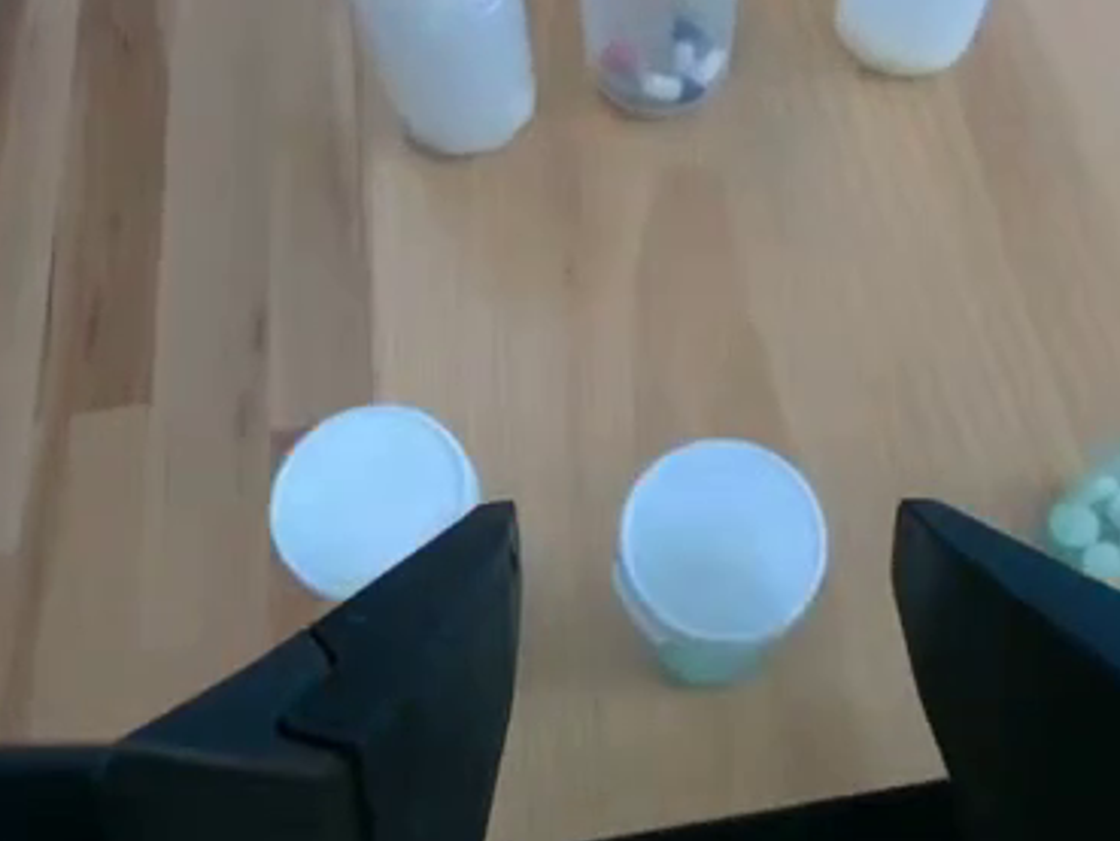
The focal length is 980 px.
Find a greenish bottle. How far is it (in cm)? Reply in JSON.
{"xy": [723, 554], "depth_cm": 12.2}
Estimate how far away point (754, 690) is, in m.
0.175
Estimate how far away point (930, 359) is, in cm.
20.2
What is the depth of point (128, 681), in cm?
32.1
